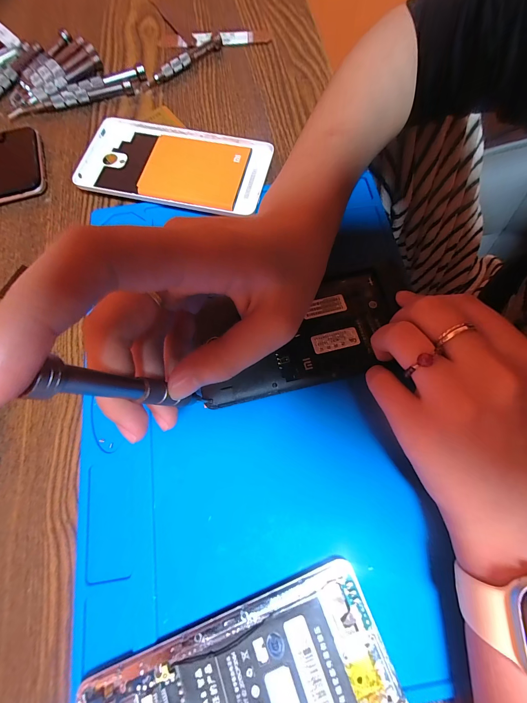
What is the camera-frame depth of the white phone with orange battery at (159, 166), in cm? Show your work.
Edges: (84, 153), (264, 184)
Actual span parallel to the image plane ≈ 15.3 cm
Apparent span = √((264 − 84)² + (184 − 153)²) = 183 px
Focal length ≈ 280 px
Distance = focal length × actual span / apparent span = 280 × 15.3 / 183 = 23.4 cm
